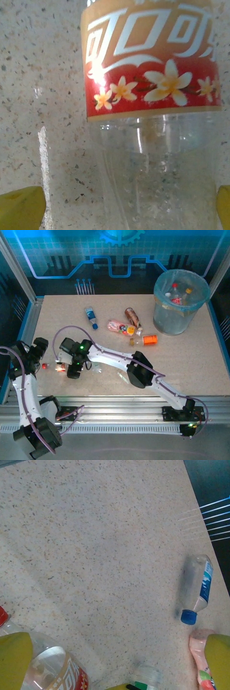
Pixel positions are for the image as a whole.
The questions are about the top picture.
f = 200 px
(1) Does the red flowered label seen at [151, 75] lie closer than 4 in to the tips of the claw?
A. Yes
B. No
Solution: A. Yes
